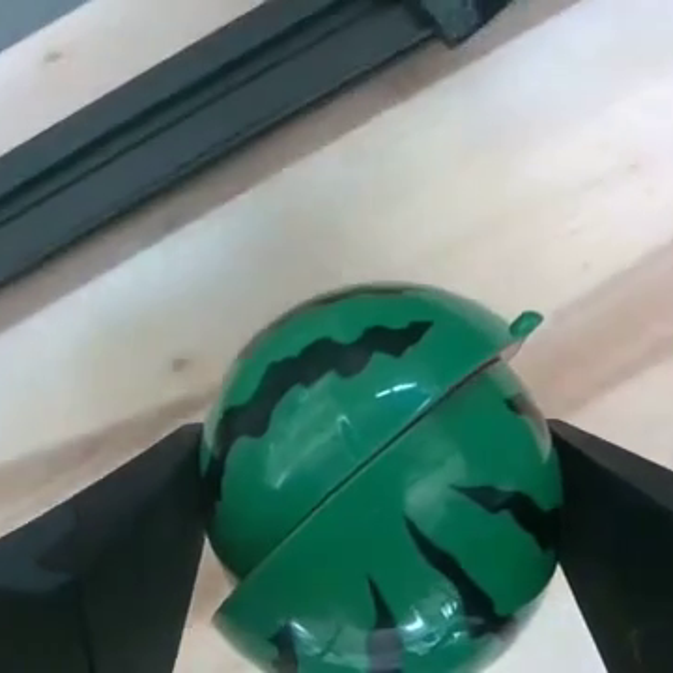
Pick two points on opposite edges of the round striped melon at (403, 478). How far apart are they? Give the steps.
Physical size: about 5.3 cm
Edge pixels: (202, 478), (561, 478)
Size in the image = 561 - 202 = 359 px
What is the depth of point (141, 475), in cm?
8.1
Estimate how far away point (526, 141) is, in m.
0.15
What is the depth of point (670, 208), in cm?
15.4
